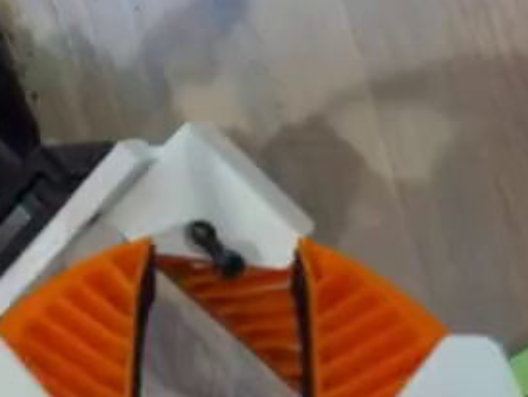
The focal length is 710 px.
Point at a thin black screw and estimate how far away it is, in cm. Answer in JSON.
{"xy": [201, 232], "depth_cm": 21.4}
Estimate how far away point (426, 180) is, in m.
0.359
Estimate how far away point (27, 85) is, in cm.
42.7
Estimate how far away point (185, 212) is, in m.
0.215
